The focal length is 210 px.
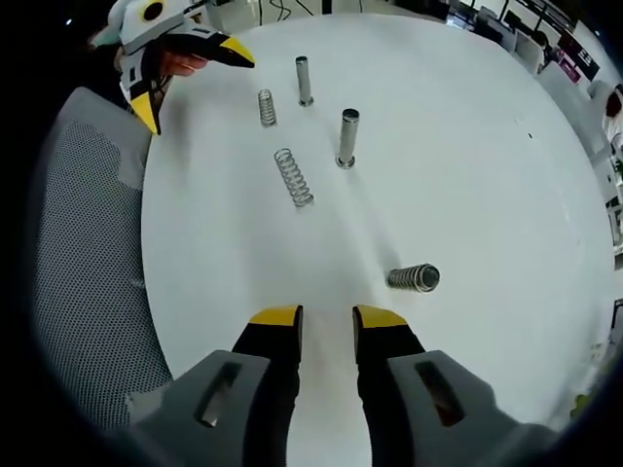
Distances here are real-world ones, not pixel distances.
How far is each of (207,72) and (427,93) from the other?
388mm

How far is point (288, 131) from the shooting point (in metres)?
0.199

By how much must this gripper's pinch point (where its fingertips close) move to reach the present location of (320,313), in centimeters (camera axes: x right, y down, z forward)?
(-0.2, 0.1, 1.3)

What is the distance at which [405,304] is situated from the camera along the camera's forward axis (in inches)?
5.45

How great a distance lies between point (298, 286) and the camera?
14.6cm

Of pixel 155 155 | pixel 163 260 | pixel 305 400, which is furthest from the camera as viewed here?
pixel 155 155

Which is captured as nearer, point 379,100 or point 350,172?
point 350,172

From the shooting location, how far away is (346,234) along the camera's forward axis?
15.9 centimetres

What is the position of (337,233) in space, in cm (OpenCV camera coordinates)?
(1.5, 0.6, 16.0)

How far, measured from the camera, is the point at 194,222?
16.5 centimetres

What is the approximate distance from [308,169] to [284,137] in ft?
0.161

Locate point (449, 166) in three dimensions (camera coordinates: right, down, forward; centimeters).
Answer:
(14.0, -6.3, 18.4)

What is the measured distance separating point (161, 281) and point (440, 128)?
0.348 meters

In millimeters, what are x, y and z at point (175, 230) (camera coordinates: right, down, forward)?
(-135, 4, 163)

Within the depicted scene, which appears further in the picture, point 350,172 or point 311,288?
point 350,172

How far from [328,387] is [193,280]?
0.137 metres

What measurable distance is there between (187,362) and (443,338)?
0.213 metres

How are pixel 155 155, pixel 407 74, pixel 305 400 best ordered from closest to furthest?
pixel 305 400, pixel 155 155, pixel 407 74

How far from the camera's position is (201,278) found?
14.7 cm

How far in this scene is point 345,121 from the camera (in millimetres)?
126

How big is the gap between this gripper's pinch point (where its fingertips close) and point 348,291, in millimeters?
29

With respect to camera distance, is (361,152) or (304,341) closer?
(304,341)

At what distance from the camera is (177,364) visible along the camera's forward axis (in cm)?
11.8

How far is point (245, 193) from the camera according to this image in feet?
0.570

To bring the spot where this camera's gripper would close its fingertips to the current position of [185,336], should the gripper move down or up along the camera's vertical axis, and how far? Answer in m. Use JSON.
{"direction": "down", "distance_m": 0.031}

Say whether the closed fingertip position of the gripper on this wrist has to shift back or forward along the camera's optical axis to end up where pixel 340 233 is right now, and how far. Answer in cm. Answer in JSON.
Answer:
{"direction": "forward", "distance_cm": 3.4}

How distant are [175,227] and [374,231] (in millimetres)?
180
